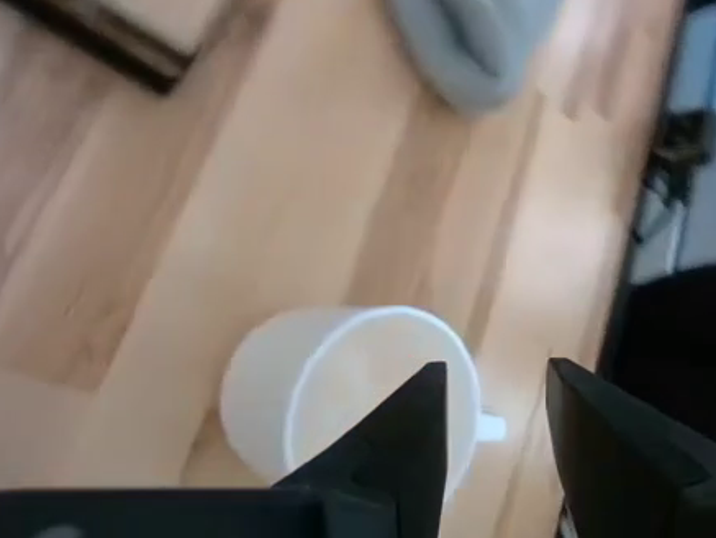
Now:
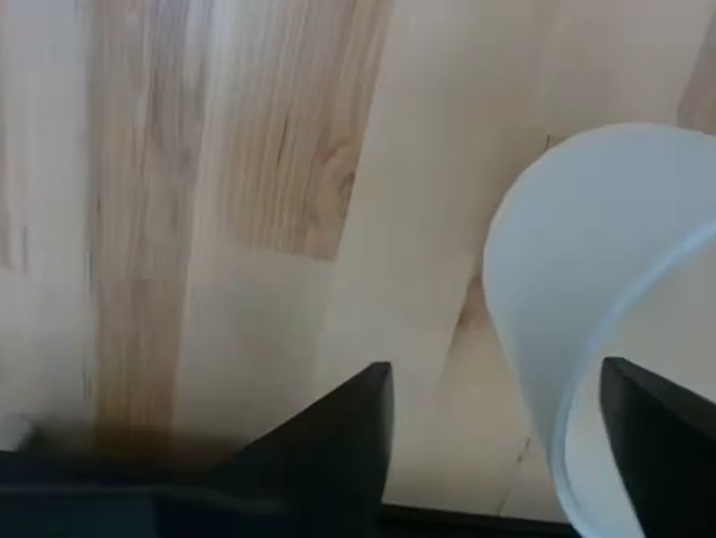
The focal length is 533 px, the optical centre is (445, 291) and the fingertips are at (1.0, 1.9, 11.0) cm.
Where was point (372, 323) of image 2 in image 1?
[118, 443]
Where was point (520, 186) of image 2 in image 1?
[246, 343]
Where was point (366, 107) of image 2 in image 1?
[146, 281]
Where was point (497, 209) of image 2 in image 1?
[229, 357]
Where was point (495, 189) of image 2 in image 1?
[229, 343]
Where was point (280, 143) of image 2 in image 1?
[73, 300]
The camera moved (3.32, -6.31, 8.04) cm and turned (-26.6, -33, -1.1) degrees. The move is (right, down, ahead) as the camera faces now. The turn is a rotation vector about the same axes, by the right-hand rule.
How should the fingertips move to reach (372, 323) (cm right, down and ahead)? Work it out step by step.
Match in image 1: (118, 443)
Lens distortion: small
Corrected for the turn = (118, 443) rotated by (26.6, 33, 1.1) degrees = (465, 178)
Disparity in y = 178 - 323 = -145 px
Pixels from centre = 178 - 291 = -113 px
Depth = (focal length · move down - pixels from centre · move ahead) / disparity = (533 · (-6.31) - (-113) · 8.04) / (-145) = (-3363.23 - (-908.52)) / (-145) = -2454.71 / (-145) = 16.9 cm
Right of the camera = (x - centre x) · depth / focal length = (372 - 445) · 16.9 / 533 = -2.3 cm
Down from the camera = (y - centre y) · depth / focal length = (323 - 291) · 16.9 / 533 = 1.0 cm
Offset = (right, down, depth) - fingertips = (-2.3, 1.0, 16.9) - (1.0, 1.9, 11.0) = (-3.3, -0.9, 5.9) cm
If I closed now, would that point be between the fingertips? no
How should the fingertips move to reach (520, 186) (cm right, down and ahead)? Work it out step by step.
Match in image 1: (246, 343)
Lens distortion: small
Corrected for the turn = (246, 343) rotated by (26.6, 33, 1.1) degrees = (568, 81)
Disparity in y = 81 - 186 = -105 px
Pixels from centre = 81 - 291 = -210 px
Depth = (focal length · move down - pixels from centre · move ahead) / disparity = (533 · (-6.31) - (-210) · 8.04) / (-105) = (-3363.23 - (-1688.4)) / (-105) = -1674.83 / (-105) = 16.0 cm
Right of the camera = (x - centre x) · depth / focal length = (520 - 445) · 16.0 / 533 = 2.3 cm
Down from the camera = (y - centre y) · depth / focal length = (186 - 291) · 16.0 / 533 = -3.2 cm
Offset = (right, down, depth) - fingertips = (2.3, -3.2, 16.0) - (1.0, 1.9, 11.0) = (1.3, -5.1, 5.0) cm
If I closed now, would that point be between the fingertips? no
